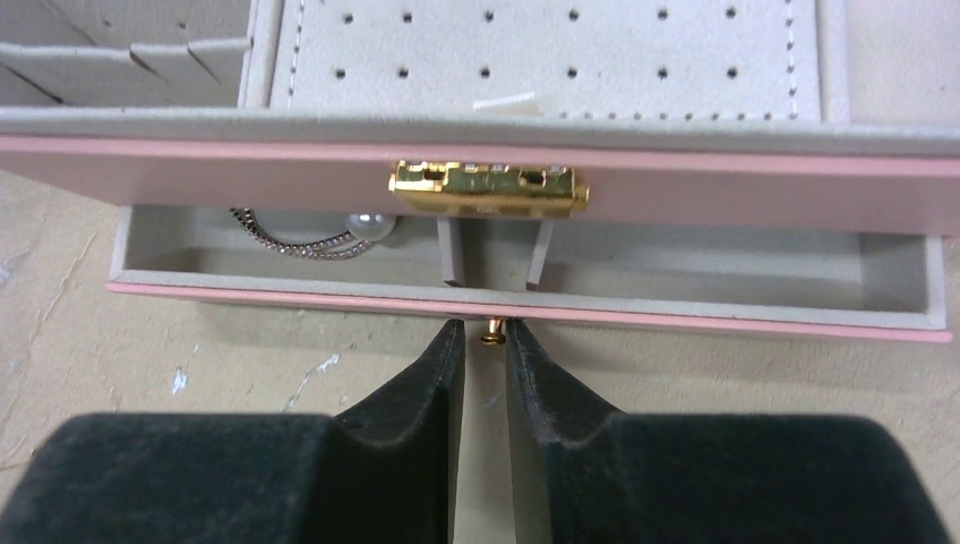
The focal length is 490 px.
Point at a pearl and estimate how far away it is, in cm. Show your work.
Pixel: (368, 226)
Endpoints: (346, 227), (393, 227)
Span in the image = 393 - 346 = 47 px
True span ≈ 1.4 cm
Depth = focal length · true span / span in the image = 490 · 1.4 / 47 = 14.6 cm
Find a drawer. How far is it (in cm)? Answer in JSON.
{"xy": [708, 278], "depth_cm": 14.4}
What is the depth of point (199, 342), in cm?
16.9
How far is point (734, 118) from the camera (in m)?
0.091
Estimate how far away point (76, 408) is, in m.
0.171
